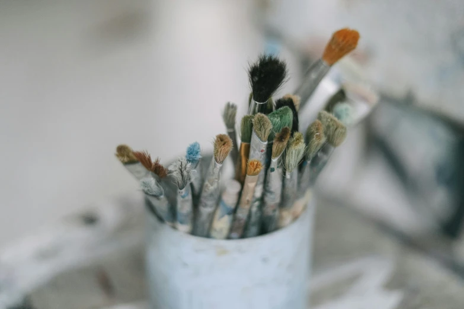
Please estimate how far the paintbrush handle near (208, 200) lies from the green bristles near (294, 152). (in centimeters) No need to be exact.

Approx. 6 cm

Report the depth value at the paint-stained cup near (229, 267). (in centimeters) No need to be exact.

Approx. 35 cm

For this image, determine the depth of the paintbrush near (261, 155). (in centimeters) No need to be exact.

Approx. 33 cm

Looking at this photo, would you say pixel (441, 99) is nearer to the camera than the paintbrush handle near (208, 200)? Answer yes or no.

No

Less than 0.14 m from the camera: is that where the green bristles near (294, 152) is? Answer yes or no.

No

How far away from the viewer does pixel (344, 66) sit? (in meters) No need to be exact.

Approx. 0.42 m

